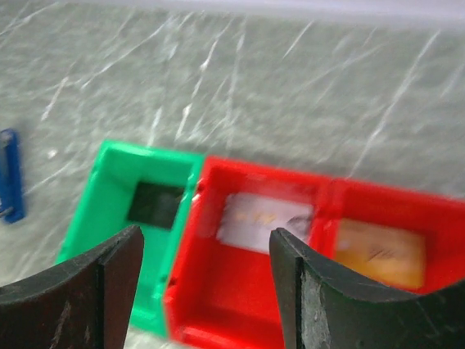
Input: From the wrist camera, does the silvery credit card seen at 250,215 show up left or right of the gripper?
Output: Right.
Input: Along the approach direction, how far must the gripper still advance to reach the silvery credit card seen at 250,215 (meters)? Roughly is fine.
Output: 0.13 m.
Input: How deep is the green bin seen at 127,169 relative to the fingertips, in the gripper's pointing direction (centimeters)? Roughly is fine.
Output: 18 cm.
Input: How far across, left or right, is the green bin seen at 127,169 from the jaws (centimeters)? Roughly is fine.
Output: Left by 10 cm.
